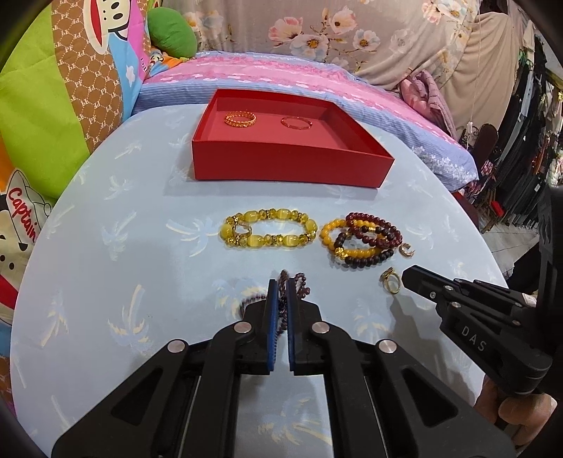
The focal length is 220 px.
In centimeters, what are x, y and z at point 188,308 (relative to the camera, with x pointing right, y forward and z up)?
(-6.6, 13.6, -5.7)

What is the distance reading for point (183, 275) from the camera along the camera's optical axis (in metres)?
0.15

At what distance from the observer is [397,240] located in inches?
7.96

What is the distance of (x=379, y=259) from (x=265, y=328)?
15.1 cm

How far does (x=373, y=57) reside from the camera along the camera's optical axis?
0.92 metres

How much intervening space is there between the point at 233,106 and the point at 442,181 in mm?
708

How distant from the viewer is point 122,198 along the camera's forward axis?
0.19 meters

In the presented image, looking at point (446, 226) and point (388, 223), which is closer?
point (388, 223)

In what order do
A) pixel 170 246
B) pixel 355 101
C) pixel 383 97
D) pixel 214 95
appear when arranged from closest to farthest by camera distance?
pixel 170 246 < pixel 214 95 < pixel 355 101 < pixel 383 97

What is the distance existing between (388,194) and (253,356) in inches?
10.96

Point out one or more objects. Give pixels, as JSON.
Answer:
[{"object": "gold ring", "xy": [391, 282]}]

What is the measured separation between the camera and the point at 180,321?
0.422ft

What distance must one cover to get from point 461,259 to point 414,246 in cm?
9.4

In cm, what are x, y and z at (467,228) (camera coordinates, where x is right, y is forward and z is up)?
(32.1, 27.3, 0.0)

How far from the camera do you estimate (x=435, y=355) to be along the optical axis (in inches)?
5.25

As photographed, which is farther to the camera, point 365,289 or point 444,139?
point 444,139

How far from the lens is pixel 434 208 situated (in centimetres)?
28.2

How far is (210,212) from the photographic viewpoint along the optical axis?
0.649ft
